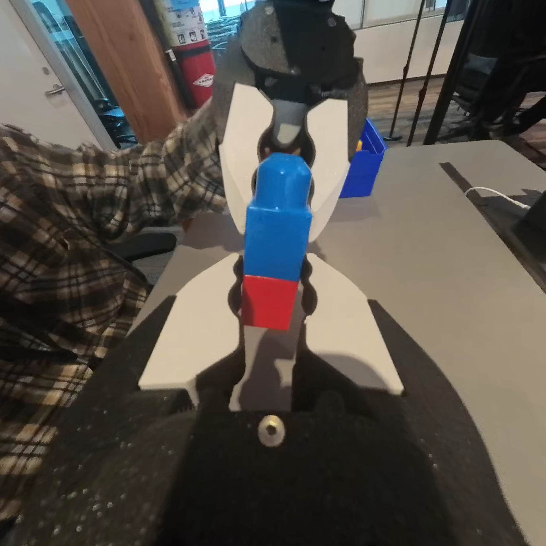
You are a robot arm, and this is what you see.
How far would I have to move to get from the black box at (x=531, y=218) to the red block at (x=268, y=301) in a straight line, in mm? 512 millimeters.
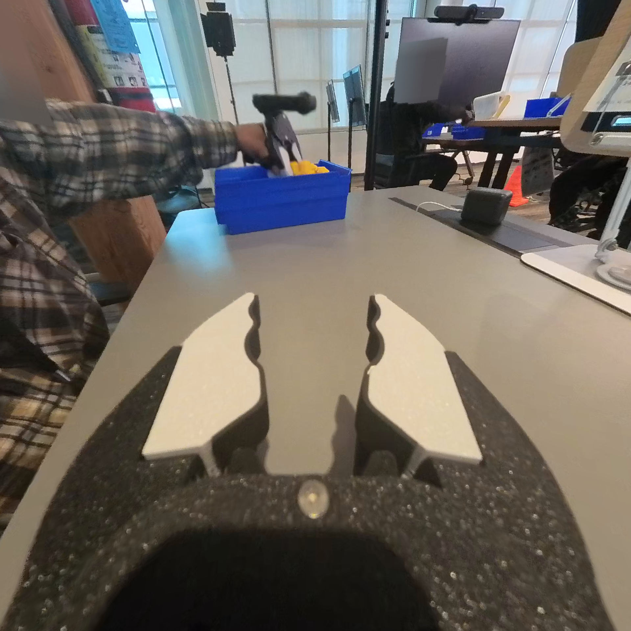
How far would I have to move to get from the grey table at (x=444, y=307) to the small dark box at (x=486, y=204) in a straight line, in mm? 351 millimeters.
